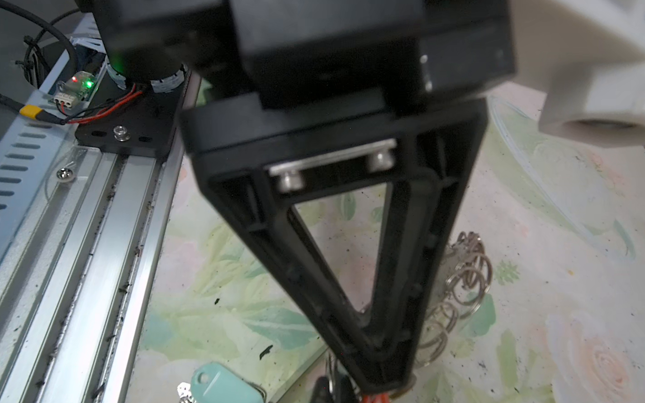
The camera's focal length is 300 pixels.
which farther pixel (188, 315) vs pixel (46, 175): Pixel (46, 175).
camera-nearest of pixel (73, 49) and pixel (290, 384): Pixel (290, 384).
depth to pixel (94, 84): 305mm.
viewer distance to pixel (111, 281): 214mm.
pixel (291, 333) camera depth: 217mm.
